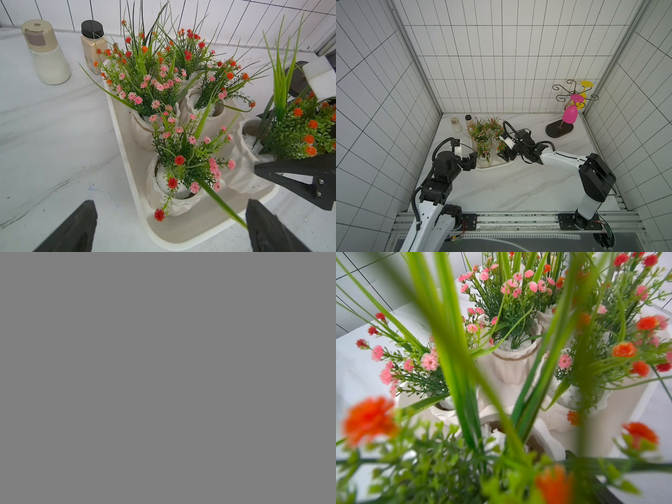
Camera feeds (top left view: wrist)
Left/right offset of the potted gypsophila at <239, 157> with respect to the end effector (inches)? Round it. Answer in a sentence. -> The TCP must translate sideways to align with the potted gypsophila at <239, 157>, by 4 inches to the right.
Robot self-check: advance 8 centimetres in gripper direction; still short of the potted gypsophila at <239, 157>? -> yes
